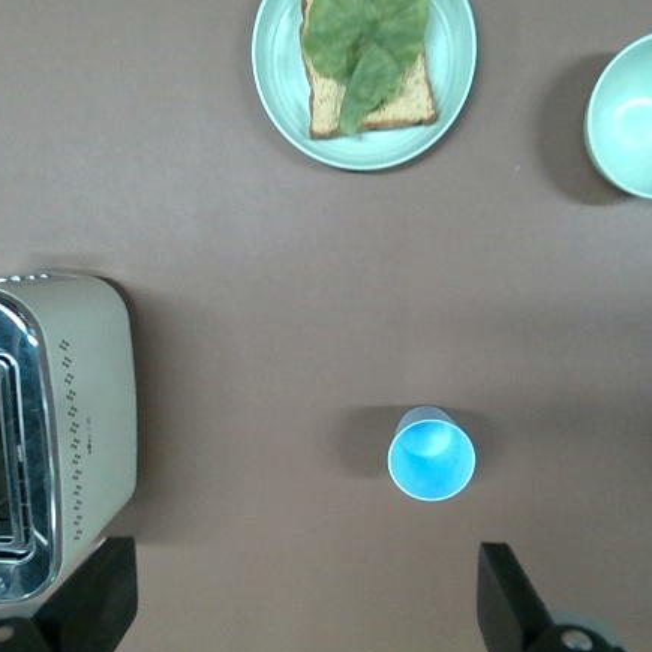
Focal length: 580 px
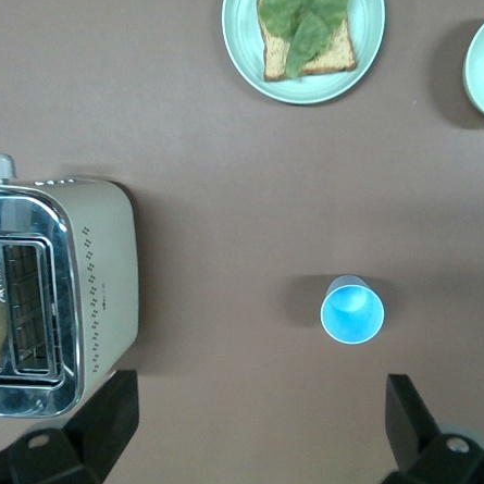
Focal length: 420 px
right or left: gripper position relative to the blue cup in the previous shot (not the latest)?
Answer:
Left
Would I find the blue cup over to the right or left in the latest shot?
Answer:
Right
